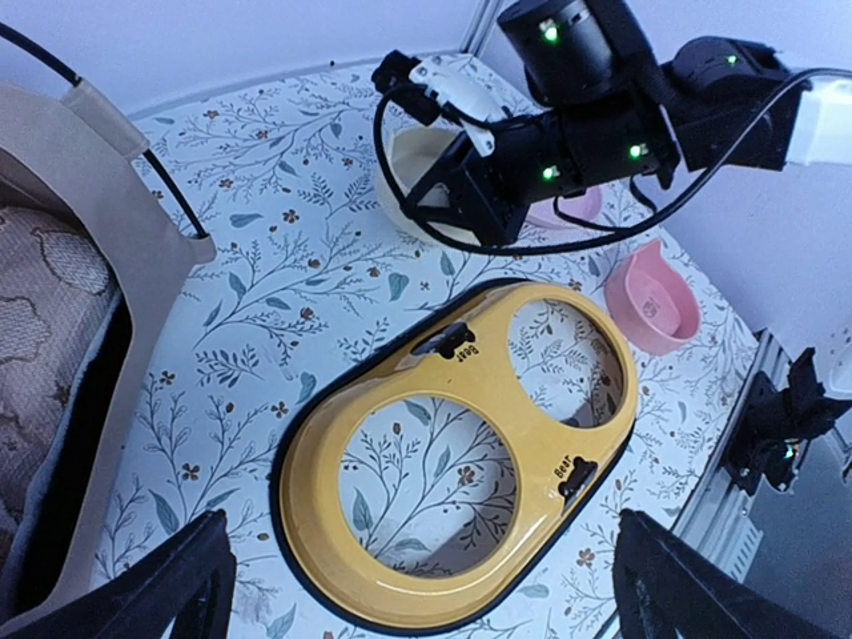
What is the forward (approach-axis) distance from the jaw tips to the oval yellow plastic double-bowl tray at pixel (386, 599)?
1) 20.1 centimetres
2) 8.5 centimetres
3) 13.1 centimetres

2

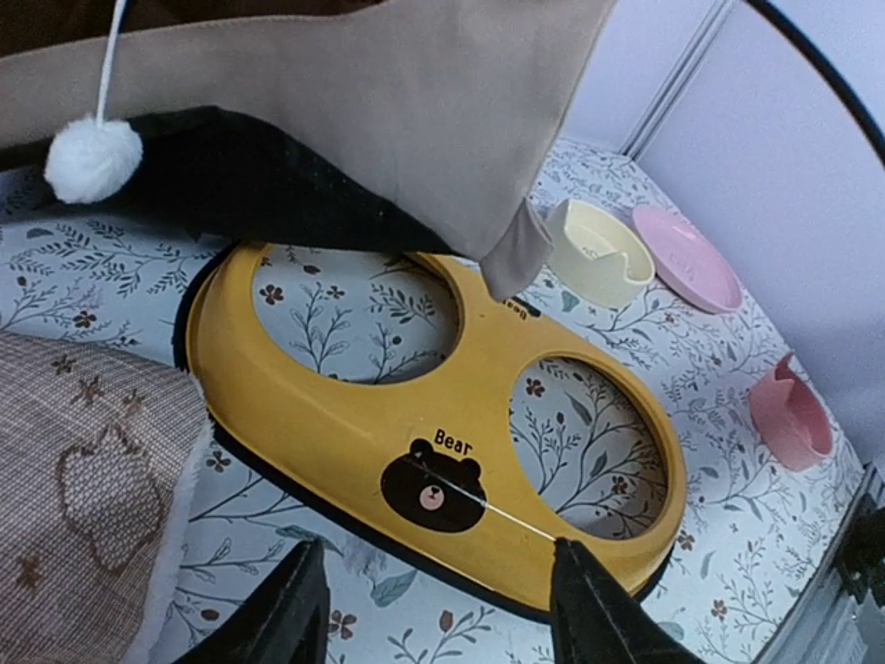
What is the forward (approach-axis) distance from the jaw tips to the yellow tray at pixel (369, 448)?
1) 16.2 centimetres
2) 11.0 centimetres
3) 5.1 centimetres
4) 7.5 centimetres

2

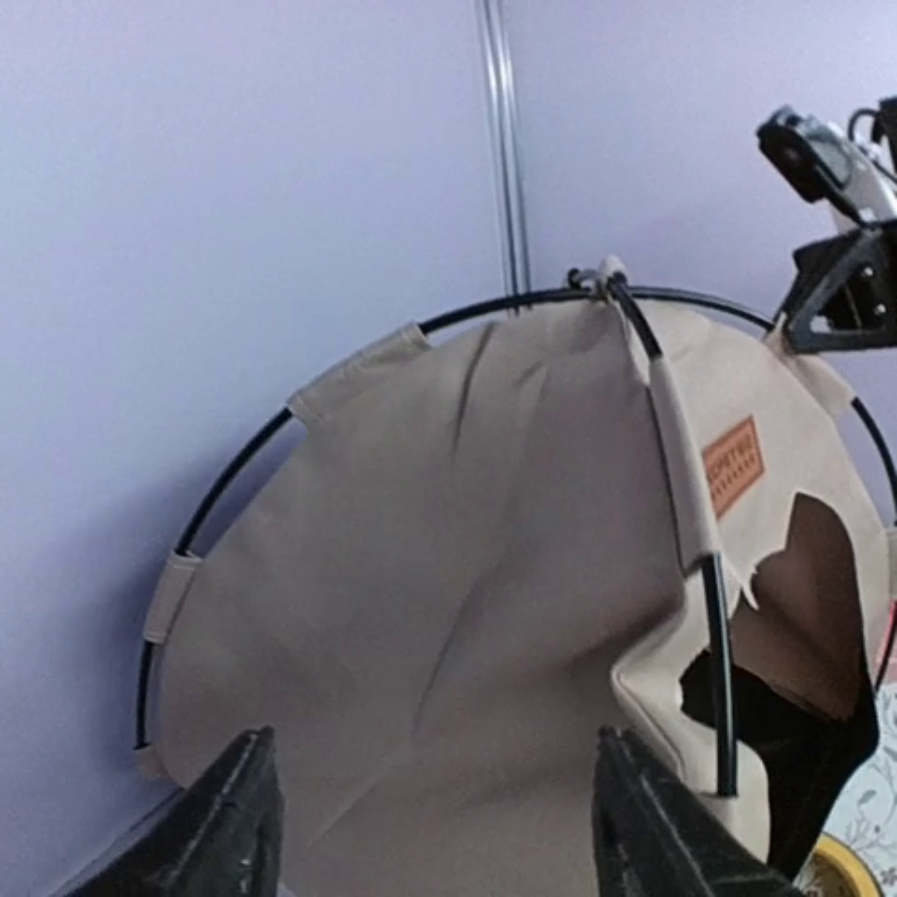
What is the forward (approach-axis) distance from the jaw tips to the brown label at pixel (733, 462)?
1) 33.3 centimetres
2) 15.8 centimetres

2

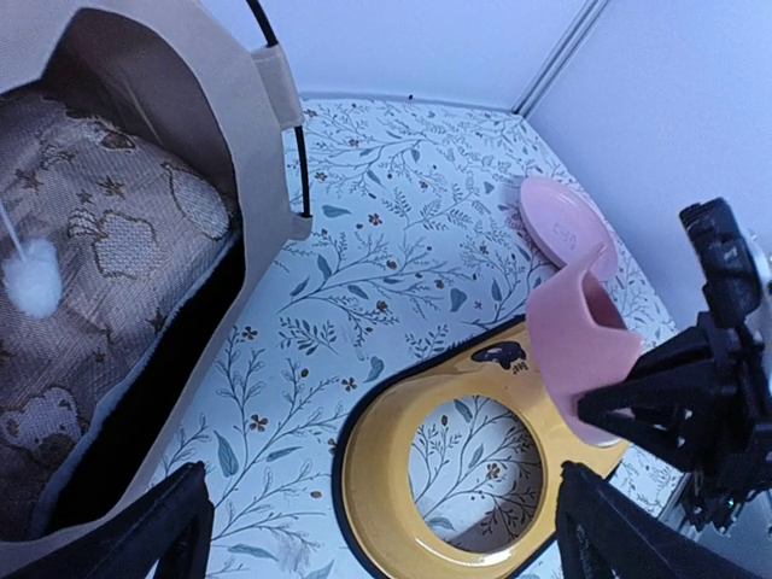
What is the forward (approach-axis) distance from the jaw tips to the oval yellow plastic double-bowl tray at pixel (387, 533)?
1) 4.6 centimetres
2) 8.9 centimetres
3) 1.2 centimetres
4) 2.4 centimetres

2

